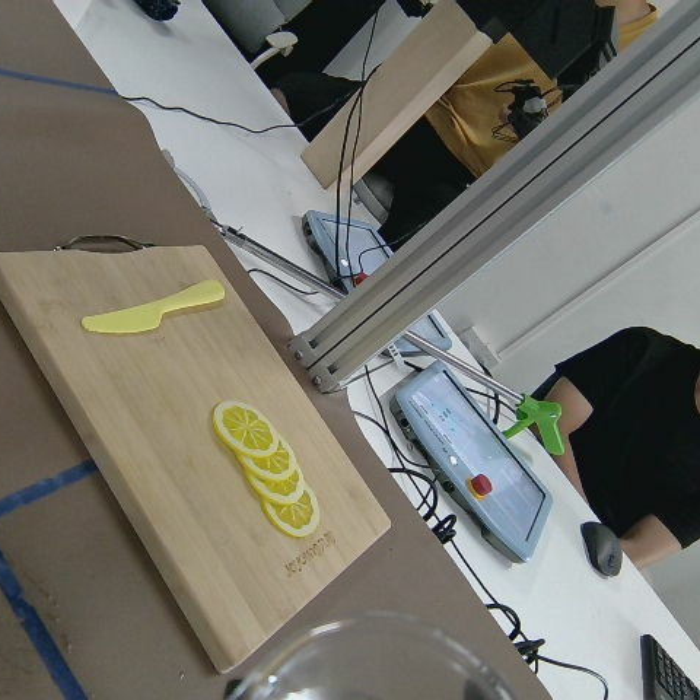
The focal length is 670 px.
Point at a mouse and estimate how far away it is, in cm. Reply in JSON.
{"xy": [604, 553], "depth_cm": 114.5}
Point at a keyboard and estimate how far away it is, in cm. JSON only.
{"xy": [665, 678], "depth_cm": 103.2}
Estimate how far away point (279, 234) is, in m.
1.082
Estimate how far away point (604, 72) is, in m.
0.510
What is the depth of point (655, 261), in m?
2.231
